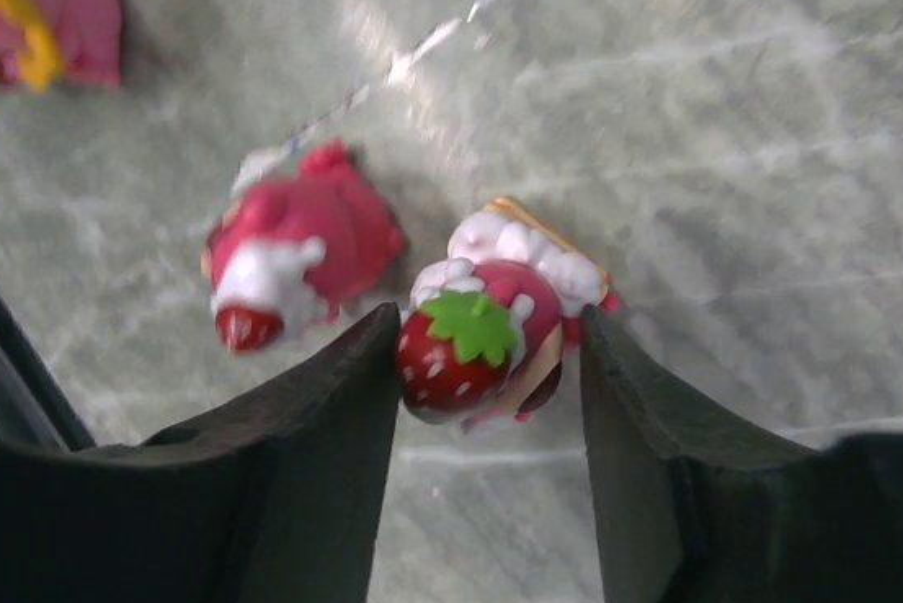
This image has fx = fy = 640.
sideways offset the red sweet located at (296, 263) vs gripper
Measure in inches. 1.6 inches to the left
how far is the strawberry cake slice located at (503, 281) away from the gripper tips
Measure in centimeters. 1.8 centimeters
